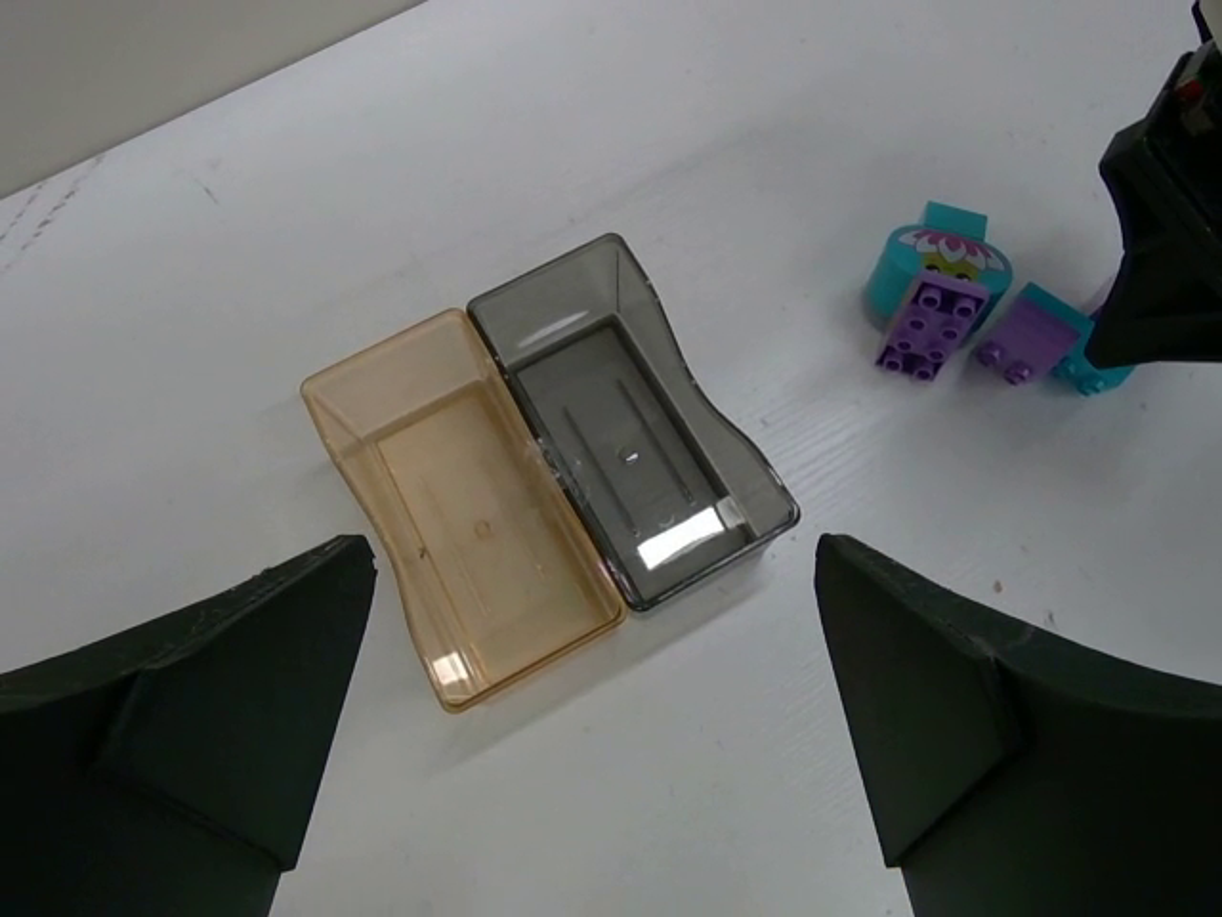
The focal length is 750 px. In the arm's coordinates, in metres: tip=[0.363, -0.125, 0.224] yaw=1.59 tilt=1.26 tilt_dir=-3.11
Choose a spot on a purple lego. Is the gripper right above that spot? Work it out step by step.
Purple lego: at (930, 325)
Spot straight below the gripper: (620, 669)
Error right in the image ~ 0.151 m
Error up in the image ~ 0.154 m
Image right, in the arm's axes = (cos(yaw), sin(yaw)) = (cos(1.59), sin(1.59)) = (-0.019, 1.000)
Image up, in the arm's axes = (-sin(yaw), cos(yaw)) = (-1.000, -0.019)
Move = error right * image right + error up * image up = 0.151 * (-0.019, 1.000) + 0.154 * (-1.000, -0.019) = (-0.157, 0.148) m
Goal = tip + move = (0.363, -0.125) + (-0.157, 0.148) = (0.206, 0.023) m
Distance to move = sqrt((-0.157)**2 + 0.148**2) = 0.216 m
Lined up (within 0.02 m)? 0.216 >= 0.02, so no
